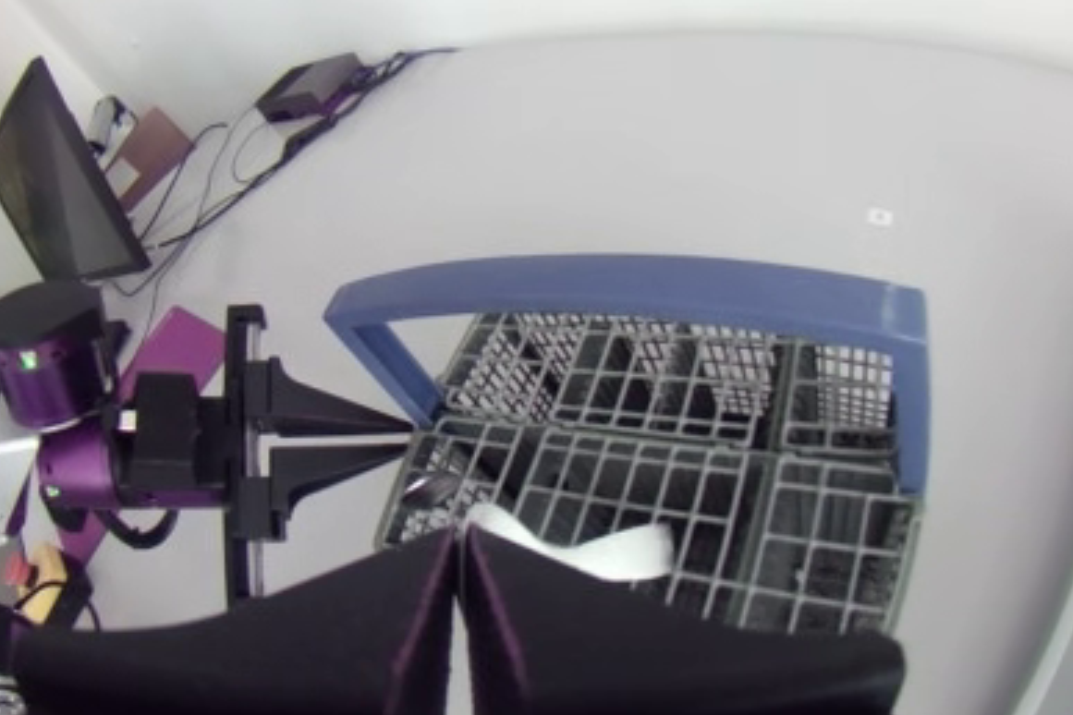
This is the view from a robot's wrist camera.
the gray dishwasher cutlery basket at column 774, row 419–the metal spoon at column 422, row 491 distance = 6.1 inches
